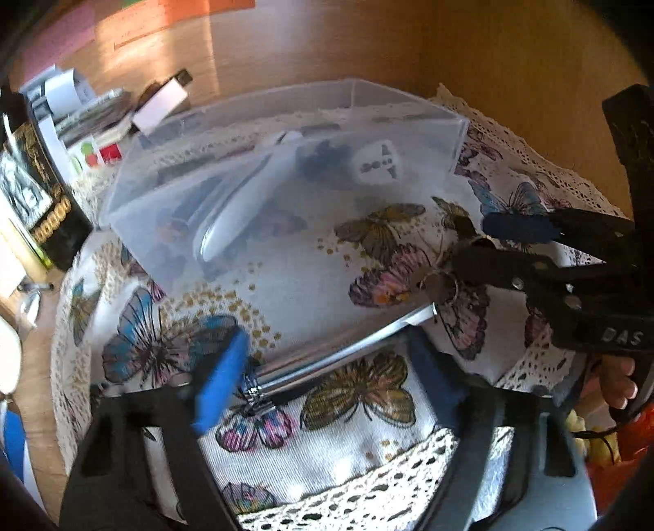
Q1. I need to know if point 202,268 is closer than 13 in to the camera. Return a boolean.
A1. true

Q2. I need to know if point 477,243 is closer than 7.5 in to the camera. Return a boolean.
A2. true

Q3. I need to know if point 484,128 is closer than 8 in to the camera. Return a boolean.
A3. false

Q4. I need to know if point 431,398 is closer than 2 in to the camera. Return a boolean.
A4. false

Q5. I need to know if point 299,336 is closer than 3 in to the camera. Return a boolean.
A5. false

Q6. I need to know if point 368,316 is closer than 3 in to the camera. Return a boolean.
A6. false

